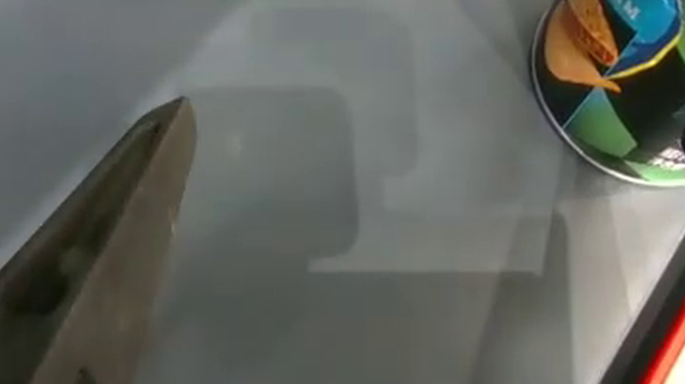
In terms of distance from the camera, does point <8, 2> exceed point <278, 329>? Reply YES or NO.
YES.

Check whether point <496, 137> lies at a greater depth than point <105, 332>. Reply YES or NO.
YES.

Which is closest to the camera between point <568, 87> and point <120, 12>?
Point <568, 87>.

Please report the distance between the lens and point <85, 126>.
6.8 inches.

